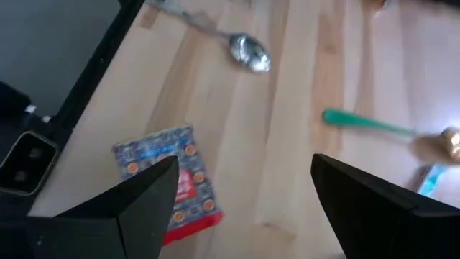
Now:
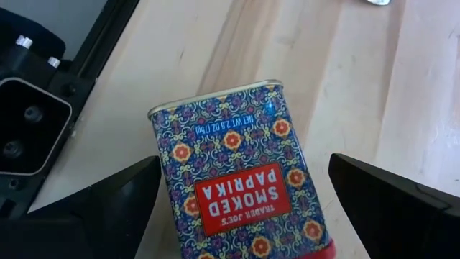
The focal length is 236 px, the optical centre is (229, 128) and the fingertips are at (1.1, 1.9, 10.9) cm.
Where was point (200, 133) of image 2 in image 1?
[143, 156]
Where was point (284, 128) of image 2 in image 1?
[192, 150]
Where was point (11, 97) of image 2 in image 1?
[23, 144]
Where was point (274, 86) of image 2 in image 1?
[186, 127]
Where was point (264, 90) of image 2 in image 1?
[180, 130]
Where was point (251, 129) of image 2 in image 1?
[173, 152]
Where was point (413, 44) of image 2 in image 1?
[285, 95]
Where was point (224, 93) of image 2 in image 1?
[158, 132]
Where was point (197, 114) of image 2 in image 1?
[141, 146]
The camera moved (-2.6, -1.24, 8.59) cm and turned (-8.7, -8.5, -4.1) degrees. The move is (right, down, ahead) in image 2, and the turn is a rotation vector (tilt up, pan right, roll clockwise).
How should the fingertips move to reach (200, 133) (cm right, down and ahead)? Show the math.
In image 1: (143, 156)
Lens distortion: small
With the camera's turn undone = (143, 156) rotated by (8.7, 8.5, 4.1) degrees = (181, 115)
Parallax in x = 181 − 200 = -19 px
Pixels from centre = 181 − 229 = -48 px
Depth = (focal length × move right − pixels from centre × move ahead) / parallax = (236 × (-2.6) − (-48) × 8.59) / (-19) = (-613.6 − (-412.32)) / (-19) = -201.28 / (-19) = 10.6 cm
Right of the camera = (x − centre x) × depth / focal length = (200 − 229) × 10.6 / 236 = -1.3 cm
Down from the camera = (y − centre y) × depth / focal length = (133 − 128) × 10.6 / 236 = 0.2 cm
Offset = (right, down, depth) − fingertips = (-1.3, 0.2, 10.6) − (1.1, 1.9, 10.9) = (-2.4, -1.7, -0.3) cm
Between the fingers? maybe
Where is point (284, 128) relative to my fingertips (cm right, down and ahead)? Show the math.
In image 1: (192, 150)
Lens distortion: small
With the camera's turn undone = (192, 150) rotated by (8.7, 8.5, 4.1) degrees = (227, 113)
Parallax in x = 227 − 284 = -57 px
Pixels from centre = 227 − 229 = -2 px
Depth = (focal length × move right − pixels from centre × move ahead) / parallax = (236 × (-2.6) − (-2) × 8.59) / (-57) = (-613.6 − (-17.18)) / (-57) = -596.42 / (-57) = 10.5 cm
Right of the camera = (x − centre x) × depth / focal length = (284 − 229) × 10.5 / 236 = 2.4 cm
Down from the camera = (y − centre y) × depth / focal length = (128 − 128) × 10.5 / 236 = 0.0 cm
Offset = (right, down, depth) − fingertips = (2.4, 0.0, 10.5) − (1.1, 1.9, 10.9) = (1.3, -1.9, -0.4) cm
Between the fingers? no
